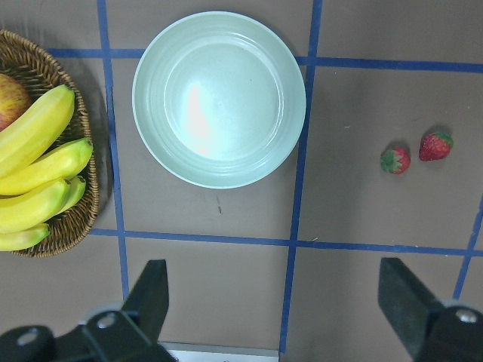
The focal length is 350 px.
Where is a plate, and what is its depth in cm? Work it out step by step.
Position in the image: (219, 90)
Edge pixels: (156, 37), (281, 162)
Size in pixels = √((281 - 156)² + (162 - 37)²) = 177 px
True size ≈ 19.5 cm
Distance from the camera = focal length × true size / size in pixels = 350 × 19.5 / 177 = 38.6 cm
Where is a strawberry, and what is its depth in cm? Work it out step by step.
Position in the image: (436, 145)
Edge pixels: (436, 132), (436, 159)
Size in pixels = 159 - 132 = 27 px
True size ≈ 3.1 cm
Distance from the camera = focal length × true size / size in pixels = 350 × 3.1 / 27 = 40.2 cm
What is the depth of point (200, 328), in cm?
53.7
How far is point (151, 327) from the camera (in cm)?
11.9
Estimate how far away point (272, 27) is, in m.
0.392
